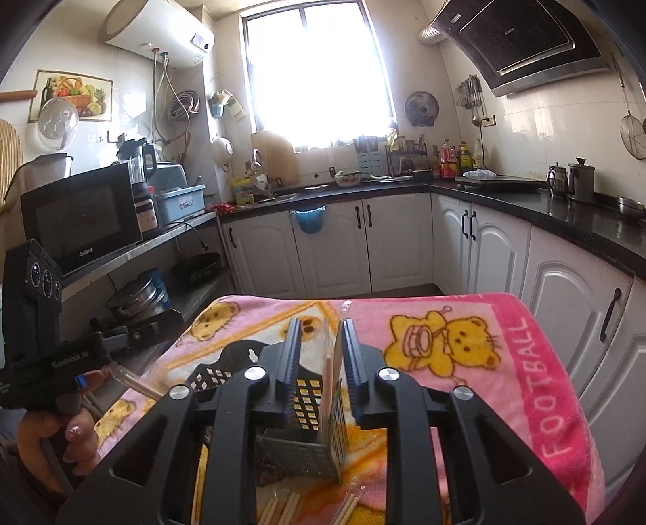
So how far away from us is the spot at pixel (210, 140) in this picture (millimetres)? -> 1455 mm
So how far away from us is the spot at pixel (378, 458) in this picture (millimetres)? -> 219 mm
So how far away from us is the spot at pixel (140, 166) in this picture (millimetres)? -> 773 mm
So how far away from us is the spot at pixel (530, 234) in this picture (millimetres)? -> 527 mm
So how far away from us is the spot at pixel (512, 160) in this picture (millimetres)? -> 1057 mm
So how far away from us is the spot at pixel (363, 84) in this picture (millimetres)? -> 1607 mm
